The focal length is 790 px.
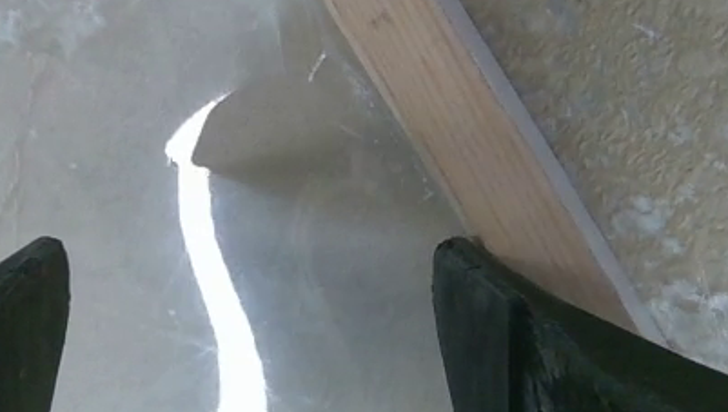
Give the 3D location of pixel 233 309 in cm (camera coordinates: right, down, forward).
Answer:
(-3.0, 2.3, 17.6)

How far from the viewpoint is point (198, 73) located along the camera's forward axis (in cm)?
16.0

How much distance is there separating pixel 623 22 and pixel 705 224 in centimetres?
3.9

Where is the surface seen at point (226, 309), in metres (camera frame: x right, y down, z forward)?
(-0.032, 0.023, 0.177)

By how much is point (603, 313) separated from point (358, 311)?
5.2 centimetres

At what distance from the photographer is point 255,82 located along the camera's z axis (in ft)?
0.520

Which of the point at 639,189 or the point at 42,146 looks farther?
the point at 42,146

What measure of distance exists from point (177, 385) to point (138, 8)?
0.291ft

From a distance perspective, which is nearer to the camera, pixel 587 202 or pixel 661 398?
pixel 661 398

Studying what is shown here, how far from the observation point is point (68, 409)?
196 mm

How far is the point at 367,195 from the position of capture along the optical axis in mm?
161

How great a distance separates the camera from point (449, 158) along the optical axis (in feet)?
0.441

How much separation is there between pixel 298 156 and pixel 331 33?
1.03 inches

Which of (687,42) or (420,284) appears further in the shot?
(420,284)

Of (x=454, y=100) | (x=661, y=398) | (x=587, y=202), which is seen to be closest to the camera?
(x=661, y=398)

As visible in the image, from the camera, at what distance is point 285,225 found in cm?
16.7

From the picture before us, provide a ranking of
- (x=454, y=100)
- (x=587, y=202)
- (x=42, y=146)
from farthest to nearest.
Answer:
(x=42, y=146) > (x=587, y=202) > (x=454, y=100)

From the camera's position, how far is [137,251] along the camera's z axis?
17.7 centimetres

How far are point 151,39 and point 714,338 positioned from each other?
0.124 metres

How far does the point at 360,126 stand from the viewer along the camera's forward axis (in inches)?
6.17

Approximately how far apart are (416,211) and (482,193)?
27mm

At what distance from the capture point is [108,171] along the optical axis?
17.2 centimetres

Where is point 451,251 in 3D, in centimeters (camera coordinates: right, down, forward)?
(1.5, 0.8, 14.4)
